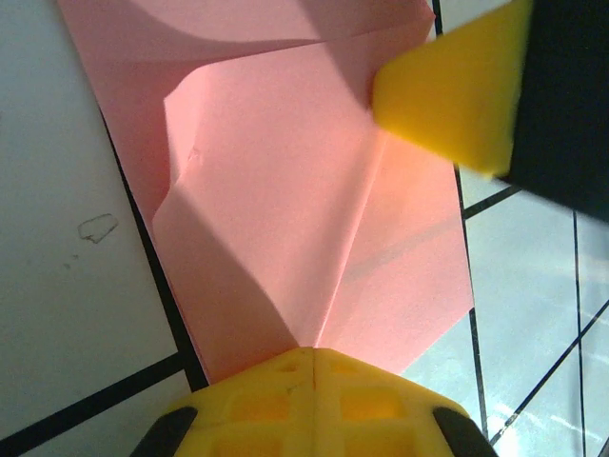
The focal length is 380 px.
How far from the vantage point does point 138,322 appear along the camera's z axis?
0.07 meters

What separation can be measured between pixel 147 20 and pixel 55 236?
4.2 cm

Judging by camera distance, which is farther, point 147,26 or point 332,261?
point 332,261

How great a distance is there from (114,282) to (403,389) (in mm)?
57

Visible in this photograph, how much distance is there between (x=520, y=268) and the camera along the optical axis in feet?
0.53

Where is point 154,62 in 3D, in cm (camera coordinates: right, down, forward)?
(-2.7, -3.1, 6.9)

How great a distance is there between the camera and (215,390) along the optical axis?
71mm

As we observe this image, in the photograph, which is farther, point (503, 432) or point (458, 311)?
point (503, 432)

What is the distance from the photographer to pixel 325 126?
93 mm

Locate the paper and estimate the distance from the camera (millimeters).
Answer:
[284,189], 88 millimeters

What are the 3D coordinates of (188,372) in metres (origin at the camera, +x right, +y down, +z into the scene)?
(-0.024, 0.029, 0.077)

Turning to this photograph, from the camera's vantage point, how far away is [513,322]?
6.33 inches

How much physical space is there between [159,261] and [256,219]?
0.074 feet

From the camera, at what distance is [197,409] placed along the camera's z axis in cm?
6.4

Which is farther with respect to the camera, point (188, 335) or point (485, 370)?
point (485, 370)

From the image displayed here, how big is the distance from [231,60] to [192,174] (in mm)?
25

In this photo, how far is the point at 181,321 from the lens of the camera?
0.08 m

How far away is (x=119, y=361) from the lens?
0.227 feet
